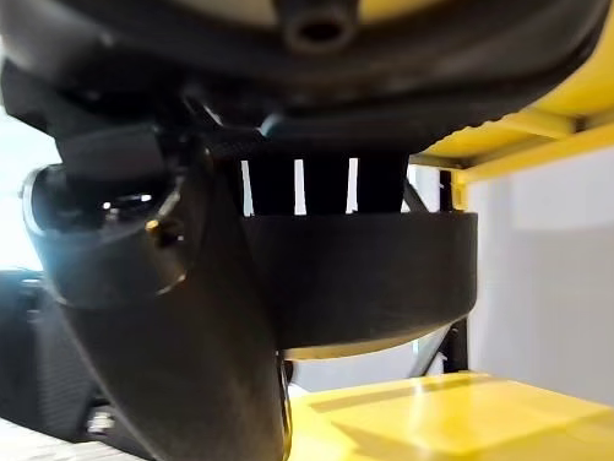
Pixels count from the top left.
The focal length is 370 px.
Q: Tell me by how much the point at (528, 445) is farther from the camera than the point at (180, 168). Round it.
A: 11 inches
Q: Tell me by how much the point at (407, 325) is farther from the camera than the point at (337, 121). Round it.
A: 1 inch
Q: How far apart are the point at (337, 121) and the point at (528, 445) in real space, point to point? Round it.
A: 16 inches
Q: Checking: how far is the point at (403, 270) from my camera right now? Round it.
A: 4 inches
Q: From this vantage point, how far off is the point at (232, 403)? Round it.
A: 3 inches
